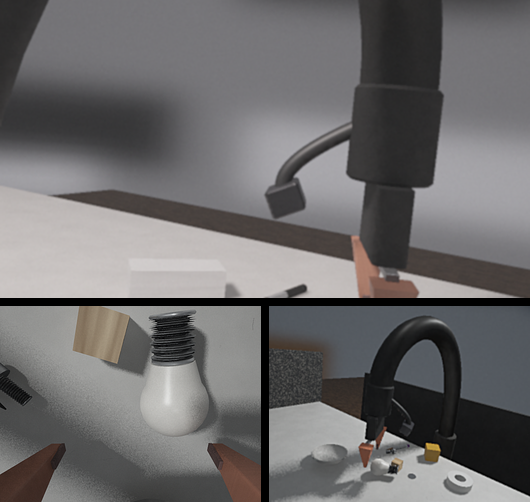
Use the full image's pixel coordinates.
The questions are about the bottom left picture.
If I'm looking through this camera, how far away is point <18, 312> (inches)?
4.5 in

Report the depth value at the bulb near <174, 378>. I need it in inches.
3.7 in

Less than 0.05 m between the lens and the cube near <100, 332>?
No

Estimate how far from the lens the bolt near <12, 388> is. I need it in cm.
12.4 cm

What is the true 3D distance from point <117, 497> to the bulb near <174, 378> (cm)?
15.1 cm

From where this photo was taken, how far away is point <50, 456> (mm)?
105 mm

